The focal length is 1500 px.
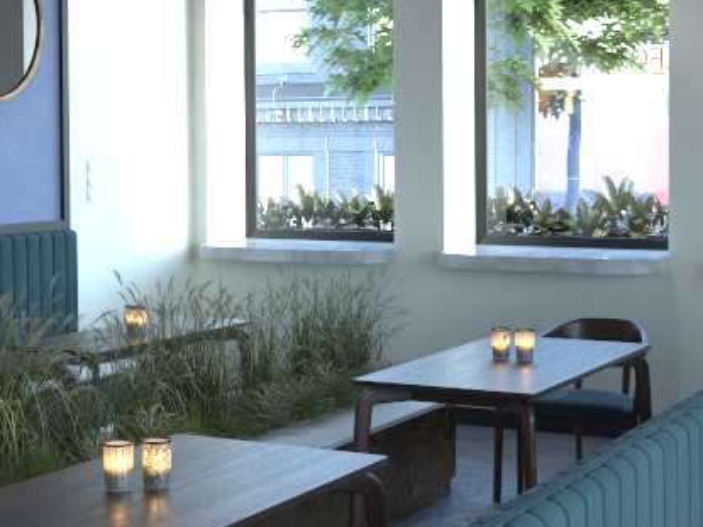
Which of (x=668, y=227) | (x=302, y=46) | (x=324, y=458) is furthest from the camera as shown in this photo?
(x=302, y=46)

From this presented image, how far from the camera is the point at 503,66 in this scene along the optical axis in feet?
29.5

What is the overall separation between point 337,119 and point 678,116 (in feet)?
7.68

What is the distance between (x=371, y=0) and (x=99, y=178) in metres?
2.11

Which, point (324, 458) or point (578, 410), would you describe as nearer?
point (324, 458)

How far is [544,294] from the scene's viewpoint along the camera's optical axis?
8470mm

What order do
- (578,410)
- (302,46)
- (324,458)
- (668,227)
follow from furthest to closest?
(302,46) → (668,227) → (578,410) → (324,458)

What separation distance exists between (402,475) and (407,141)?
9.23 ft

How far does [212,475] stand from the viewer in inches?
155

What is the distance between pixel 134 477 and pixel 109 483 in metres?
0.18

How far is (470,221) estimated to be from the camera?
906 cm

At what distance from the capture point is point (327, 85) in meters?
9.54

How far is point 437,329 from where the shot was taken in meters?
8.78

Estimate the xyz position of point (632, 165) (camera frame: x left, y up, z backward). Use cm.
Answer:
(-161, 57, -870)

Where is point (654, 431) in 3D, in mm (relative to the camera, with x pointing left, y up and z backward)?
(-697, -384, -3535)

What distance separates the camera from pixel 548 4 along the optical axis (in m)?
8.85

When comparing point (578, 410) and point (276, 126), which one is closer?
point (578, 410)

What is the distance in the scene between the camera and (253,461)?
4104 mm

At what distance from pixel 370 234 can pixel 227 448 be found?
525cm

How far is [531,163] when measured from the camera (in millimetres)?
8973

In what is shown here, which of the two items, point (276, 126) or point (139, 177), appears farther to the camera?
point (276, 126)

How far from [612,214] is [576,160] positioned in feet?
1.24

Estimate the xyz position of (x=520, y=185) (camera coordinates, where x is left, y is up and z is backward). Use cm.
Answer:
(-101, 47, -901)
